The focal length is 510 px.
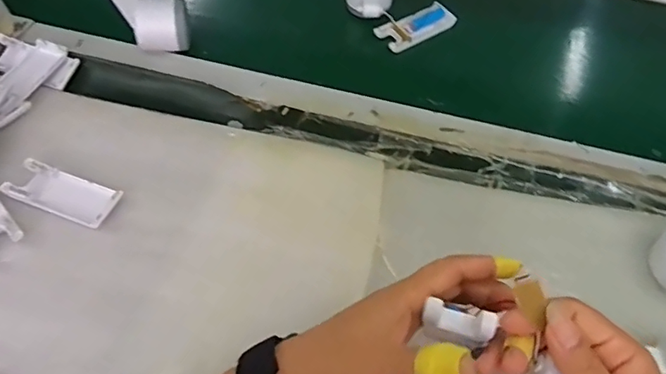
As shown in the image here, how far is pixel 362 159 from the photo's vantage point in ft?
1.649

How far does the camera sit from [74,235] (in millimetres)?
464

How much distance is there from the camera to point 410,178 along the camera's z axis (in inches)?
19.48

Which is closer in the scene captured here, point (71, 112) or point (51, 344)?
point (51, 344)

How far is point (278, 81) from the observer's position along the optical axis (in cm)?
58.7

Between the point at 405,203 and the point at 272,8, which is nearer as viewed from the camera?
the point at 405,203

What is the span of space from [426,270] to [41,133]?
426mm

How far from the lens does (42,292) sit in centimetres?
43.4

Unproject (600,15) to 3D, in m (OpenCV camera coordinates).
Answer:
(0.383, -0.245, 0.690)

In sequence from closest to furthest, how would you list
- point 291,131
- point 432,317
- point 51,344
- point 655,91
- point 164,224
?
point 432,317 → point 51,344 → point 164,224 → point 291,131 → point 655,91

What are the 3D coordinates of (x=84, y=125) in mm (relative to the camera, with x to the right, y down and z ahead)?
(-252, -63, 542)

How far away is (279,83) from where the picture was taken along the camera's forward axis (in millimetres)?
583

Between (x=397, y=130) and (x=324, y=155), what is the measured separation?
0.088 m

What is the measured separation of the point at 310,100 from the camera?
55.9cm

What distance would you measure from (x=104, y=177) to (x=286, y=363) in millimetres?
296

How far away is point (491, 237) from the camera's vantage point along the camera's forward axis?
1.512ft

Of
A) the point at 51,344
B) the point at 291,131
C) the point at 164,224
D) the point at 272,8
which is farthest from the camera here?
the point at 272,8

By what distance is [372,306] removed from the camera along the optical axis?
0.299 meters

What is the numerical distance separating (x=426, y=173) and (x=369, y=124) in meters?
0.087

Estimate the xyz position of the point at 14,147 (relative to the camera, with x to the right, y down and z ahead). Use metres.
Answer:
(-0.306, -0.039, 0.520)

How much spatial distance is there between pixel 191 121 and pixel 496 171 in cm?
31.7

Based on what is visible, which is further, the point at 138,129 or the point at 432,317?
the point at 138,129

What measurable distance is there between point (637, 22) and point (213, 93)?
582 millimetres
